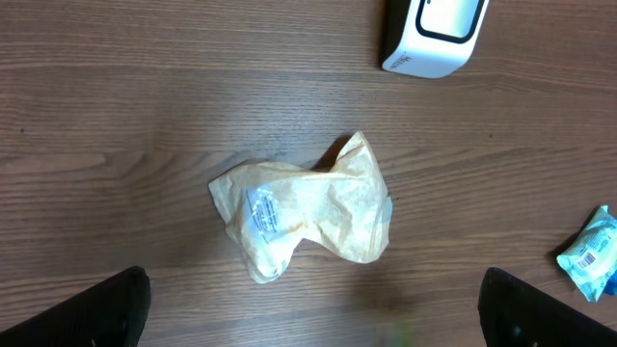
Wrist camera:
Query: Please tell me whether the surface at (134, 254) or the surface at (513, 68) is farther from the camera.
Result: surface at (513, 68)
Query: Please tell me whether the surface at (526, 154) or the surface at (145, 119) is farther from the camera.
Result: surface at (526, 154)
Query: Please tell me whether the surface at (430, 240) or the surface at (270, 66) is farther from the camera.
Result: surface at (430, 240)
